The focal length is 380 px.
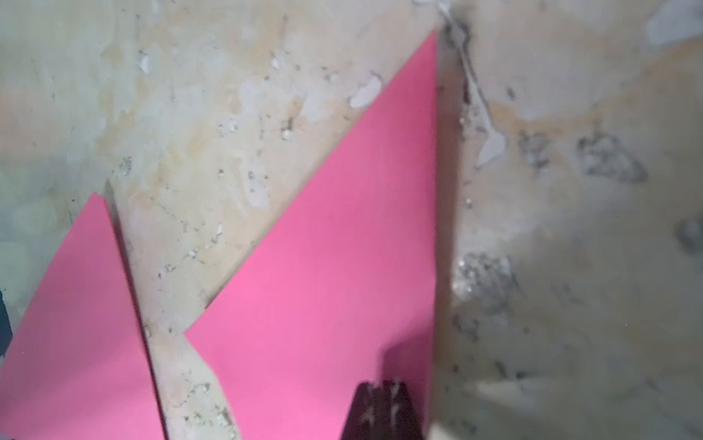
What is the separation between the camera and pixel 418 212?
0.278 ft

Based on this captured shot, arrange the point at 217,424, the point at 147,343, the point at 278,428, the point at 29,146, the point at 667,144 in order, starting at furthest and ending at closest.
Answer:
the point at 29,146 > the point at 147,343 > the point at 217,424 > the point at 278,428 > the point at 667,144

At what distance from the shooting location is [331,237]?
0.331 ft

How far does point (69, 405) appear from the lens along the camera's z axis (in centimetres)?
23.5

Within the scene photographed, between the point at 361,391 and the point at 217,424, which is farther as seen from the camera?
the point at 217,424

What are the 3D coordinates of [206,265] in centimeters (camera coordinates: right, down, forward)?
(-5.9, 1.7, 16.2)

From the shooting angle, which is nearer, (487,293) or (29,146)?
(487,293)

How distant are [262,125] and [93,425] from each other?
21.8cm

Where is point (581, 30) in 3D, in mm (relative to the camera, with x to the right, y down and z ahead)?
(40, -30, 60)

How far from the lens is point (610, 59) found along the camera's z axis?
0.059m

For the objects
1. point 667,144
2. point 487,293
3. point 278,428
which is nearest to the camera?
point 667,144

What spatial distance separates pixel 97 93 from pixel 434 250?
19.6 cm

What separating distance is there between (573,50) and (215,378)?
18.0 centimetres

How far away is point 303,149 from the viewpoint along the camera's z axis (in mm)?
109

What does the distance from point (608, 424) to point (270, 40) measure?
11.8 centimetres

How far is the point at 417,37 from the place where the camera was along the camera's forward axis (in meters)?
0.079

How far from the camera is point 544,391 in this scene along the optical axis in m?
0.081

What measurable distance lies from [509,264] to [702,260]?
31mm

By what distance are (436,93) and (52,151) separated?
0.287m

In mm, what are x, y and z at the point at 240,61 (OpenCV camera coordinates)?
(-35, -48, 118)

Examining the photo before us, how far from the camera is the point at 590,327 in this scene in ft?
0.236

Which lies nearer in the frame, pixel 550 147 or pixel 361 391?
pixel 550 147

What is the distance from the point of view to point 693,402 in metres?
0.064
